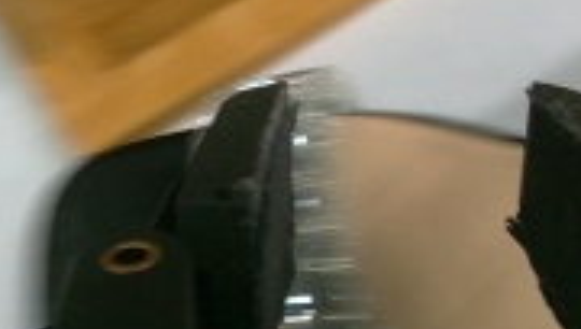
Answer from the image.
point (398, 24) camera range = 20.4 centimeters
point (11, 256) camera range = 18.4 centimeters
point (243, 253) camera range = 7.3 centimeters
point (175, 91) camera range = 19.2 centimeters
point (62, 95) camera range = 19.4 centimeters
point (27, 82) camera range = 20.9 centimeters
